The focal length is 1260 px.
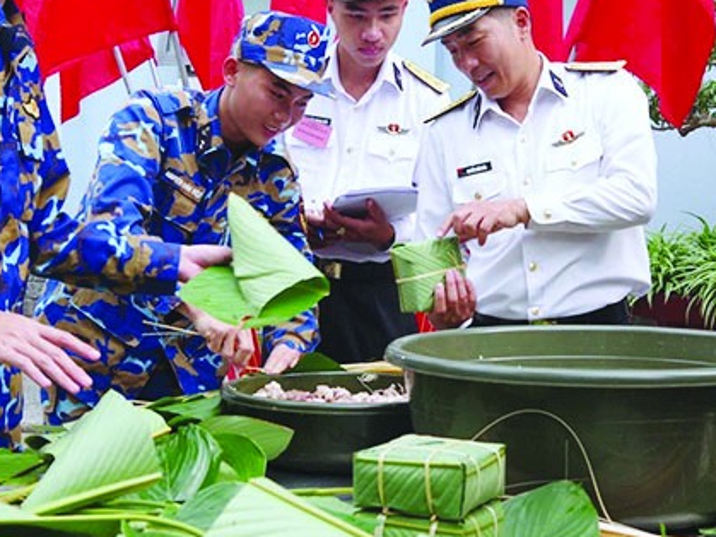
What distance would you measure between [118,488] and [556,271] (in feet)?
6.12

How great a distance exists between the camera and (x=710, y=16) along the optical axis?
4.61 metres

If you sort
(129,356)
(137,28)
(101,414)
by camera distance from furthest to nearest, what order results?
(137,28) → (129,356) → (101,414)

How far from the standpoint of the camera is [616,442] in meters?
1.40

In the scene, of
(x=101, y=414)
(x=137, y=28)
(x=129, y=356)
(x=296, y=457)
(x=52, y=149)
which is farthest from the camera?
(x=137, y=28)

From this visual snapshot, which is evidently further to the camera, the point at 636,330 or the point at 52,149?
the point at 52,149

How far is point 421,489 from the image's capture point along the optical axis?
1228mm

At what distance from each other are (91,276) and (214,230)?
1.44 feet

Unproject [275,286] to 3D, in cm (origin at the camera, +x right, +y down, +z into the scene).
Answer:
(-12, 2, 188)

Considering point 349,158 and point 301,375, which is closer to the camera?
point 301,375

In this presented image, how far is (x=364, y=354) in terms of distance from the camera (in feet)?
11.0

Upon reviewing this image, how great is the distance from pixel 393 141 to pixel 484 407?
86.2 inches

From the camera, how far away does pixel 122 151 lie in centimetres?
276

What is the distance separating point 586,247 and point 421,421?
1.50 metres

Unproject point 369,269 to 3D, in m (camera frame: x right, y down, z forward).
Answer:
(0.03, 0.00, 3.36)

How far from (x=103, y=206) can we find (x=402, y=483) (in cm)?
156

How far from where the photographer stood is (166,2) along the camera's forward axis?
4994mm

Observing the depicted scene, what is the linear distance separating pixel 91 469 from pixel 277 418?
1.60ft

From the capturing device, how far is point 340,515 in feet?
4.19

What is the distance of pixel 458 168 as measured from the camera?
3.14 m

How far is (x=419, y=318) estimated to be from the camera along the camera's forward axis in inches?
142

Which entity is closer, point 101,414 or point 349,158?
point 101,414

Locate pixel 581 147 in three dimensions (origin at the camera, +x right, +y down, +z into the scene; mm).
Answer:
(543, -292, 3019)
